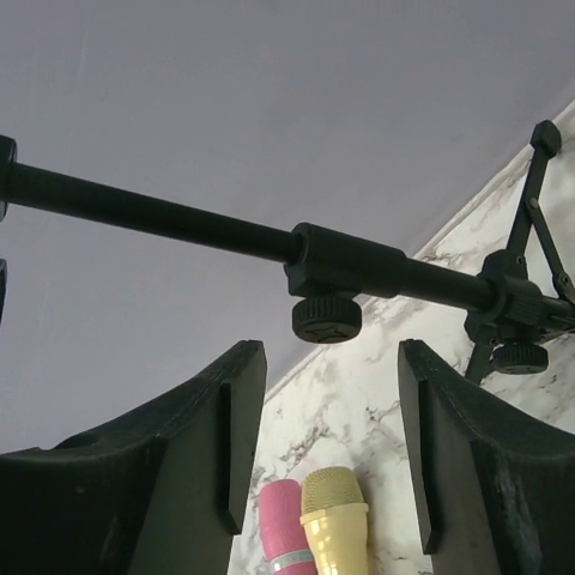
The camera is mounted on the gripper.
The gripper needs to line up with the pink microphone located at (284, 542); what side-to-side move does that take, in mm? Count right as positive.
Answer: -47
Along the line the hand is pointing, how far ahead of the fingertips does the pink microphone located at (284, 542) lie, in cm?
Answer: 0.7
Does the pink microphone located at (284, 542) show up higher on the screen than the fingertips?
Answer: no
